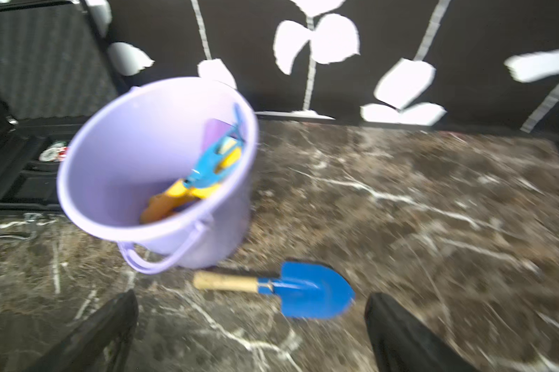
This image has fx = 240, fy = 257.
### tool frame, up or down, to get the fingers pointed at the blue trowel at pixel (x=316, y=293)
You'd move down.

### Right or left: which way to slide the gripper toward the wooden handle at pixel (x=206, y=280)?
The answer is left.

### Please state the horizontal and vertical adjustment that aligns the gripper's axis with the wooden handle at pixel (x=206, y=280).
Shift 2.3 in left and 7.2 in down.

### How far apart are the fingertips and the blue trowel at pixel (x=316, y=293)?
It's 9.9 in.

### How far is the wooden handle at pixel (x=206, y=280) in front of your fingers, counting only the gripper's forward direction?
Around 6.3 in forward.

